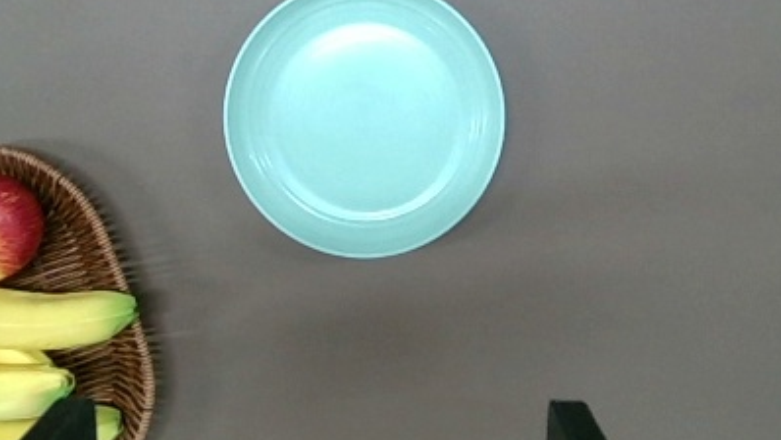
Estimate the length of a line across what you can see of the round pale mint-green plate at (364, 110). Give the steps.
Real size ≈ 19.6 cm
Edges: (224, 116), (503, 116)
Size in the image = 503 − 224 = 279 px
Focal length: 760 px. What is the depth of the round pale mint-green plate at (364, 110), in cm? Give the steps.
Distance from the camera = focal length × real size / size in the image = 760 × 19.6 / 279 = 53.4 cm
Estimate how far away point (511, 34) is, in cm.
54.6
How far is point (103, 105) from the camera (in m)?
0.56
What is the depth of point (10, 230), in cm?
51.3
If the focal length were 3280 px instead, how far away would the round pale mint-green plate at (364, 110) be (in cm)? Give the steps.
Distance from the camera = focal length × real size / size in the image = 3280 × 19.6 / 279 = 230.4 cm
